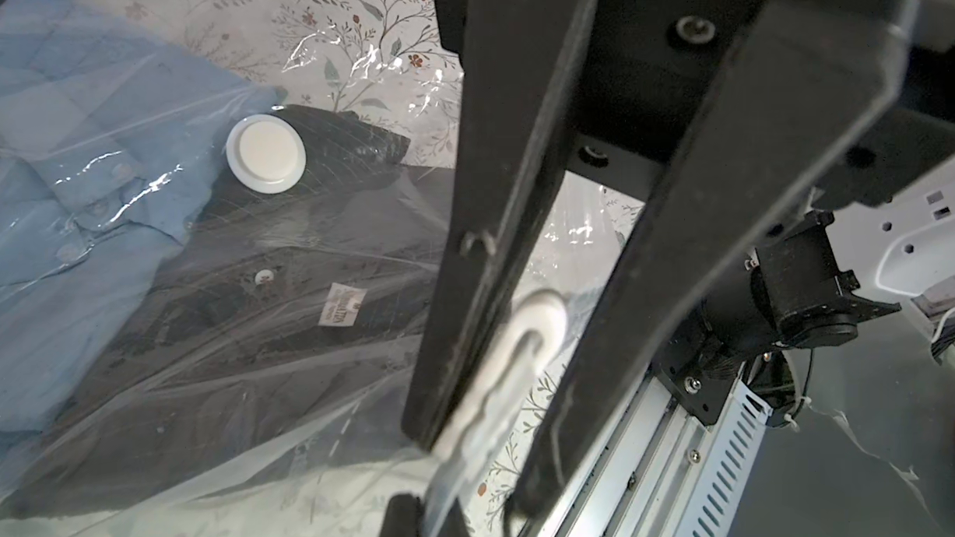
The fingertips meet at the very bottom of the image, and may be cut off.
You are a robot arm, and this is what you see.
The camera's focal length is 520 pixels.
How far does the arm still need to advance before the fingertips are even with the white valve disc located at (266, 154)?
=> It's 295 mm.
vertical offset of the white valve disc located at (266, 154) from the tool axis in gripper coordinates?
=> Move 40 mm down.
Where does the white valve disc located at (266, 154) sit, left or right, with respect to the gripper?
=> From what I can see, left.
